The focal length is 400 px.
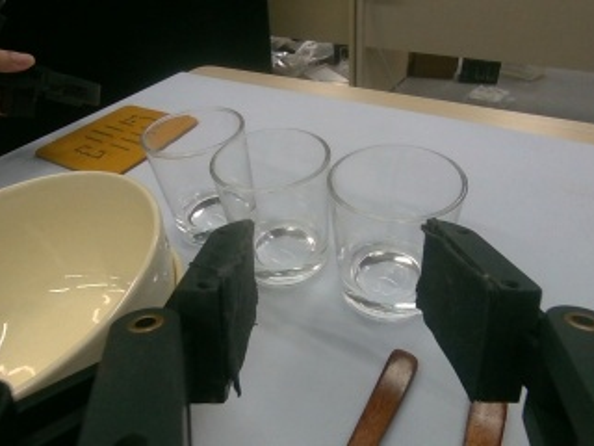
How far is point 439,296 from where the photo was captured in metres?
0.093

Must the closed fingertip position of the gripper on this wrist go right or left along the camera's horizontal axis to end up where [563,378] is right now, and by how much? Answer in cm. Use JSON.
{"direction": "right", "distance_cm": 2.9}

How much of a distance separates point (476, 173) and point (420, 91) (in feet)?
6.410

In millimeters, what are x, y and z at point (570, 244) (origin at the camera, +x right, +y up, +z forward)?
(194, -15, 281)

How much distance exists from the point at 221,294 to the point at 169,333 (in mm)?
12

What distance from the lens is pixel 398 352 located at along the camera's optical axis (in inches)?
8.70

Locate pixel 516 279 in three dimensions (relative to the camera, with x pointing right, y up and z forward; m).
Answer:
(0.041, -0.010, 0.074)

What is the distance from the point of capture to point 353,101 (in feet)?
1.792

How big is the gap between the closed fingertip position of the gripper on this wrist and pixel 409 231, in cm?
9.1

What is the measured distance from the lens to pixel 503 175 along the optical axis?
1.151 feet

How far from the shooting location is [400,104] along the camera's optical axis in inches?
20.74

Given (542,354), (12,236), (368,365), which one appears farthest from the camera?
(368,365)

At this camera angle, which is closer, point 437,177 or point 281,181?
point 437,177

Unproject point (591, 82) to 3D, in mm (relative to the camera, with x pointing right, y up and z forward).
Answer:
(1515, 723, 2040)

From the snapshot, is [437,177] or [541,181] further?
[541,181]

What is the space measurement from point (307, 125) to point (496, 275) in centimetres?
40.3

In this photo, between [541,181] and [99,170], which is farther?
[99,170]

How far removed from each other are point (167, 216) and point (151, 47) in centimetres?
101.2

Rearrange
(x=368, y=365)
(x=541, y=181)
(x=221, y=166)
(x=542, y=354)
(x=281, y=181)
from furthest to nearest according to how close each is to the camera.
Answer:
(x=541, y=181) → (x=281, y=181) → (x=221, y=166) → (x=368, y=365) → (x=542, y=354)

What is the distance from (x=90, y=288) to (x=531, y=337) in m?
0.200

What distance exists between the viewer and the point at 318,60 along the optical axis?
94.44 inches

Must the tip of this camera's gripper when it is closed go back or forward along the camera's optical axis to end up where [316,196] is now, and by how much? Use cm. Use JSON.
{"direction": "forward", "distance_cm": 12.1}

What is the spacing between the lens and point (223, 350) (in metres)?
0.073

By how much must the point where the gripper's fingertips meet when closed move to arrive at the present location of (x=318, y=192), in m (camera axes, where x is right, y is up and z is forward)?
(0.002, 0.024, 0.119)

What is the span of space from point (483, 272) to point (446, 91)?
226.6cm

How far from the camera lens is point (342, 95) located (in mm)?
565

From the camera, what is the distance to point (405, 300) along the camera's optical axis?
233mm
